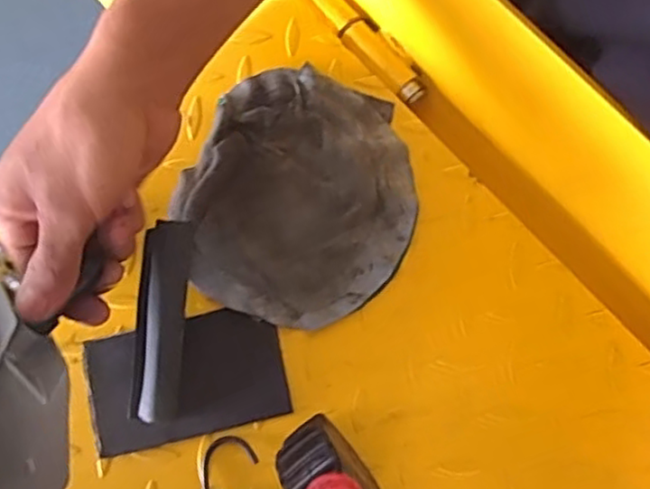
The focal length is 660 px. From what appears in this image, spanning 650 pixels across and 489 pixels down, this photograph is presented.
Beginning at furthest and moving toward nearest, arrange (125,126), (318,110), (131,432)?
1. (318,110)
2. (131,432)
3. (125,126)

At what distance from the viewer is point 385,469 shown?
0.386 metres

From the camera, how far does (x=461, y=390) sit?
0.391m

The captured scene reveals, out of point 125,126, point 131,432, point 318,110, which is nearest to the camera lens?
point 125,126

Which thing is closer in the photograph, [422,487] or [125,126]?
[125,126]

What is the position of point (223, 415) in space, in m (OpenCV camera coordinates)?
(-0.059, 0.100, 0.387)

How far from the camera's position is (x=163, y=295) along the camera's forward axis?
388 millimetres

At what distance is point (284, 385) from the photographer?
39.4 cm

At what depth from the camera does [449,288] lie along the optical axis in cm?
40.5

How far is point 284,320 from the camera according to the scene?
0.396 metres

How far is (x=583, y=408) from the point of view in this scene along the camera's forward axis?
0.389 meters

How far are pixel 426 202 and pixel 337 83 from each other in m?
0.097

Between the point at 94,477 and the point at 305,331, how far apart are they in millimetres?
149

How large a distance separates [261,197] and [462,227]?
0.127 meters

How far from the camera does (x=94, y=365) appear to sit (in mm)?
397

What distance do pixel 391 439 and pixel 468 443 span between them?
4.5 cm

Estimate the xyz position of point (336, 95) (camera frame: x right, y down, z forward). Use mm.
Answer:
(7, -96, 425)

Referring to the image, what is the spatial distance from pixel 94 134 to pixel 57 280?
78 millimetres

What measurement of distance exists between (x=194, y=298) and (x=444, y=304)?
6.04 inches

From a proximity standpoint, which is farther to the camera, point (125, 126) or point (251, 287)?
point (251, 287)

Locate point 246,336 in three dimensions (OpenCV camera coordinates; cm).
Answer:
(-4.7, 5.6, 40.0)

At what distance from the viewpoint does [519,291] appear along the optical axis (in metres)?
0.404
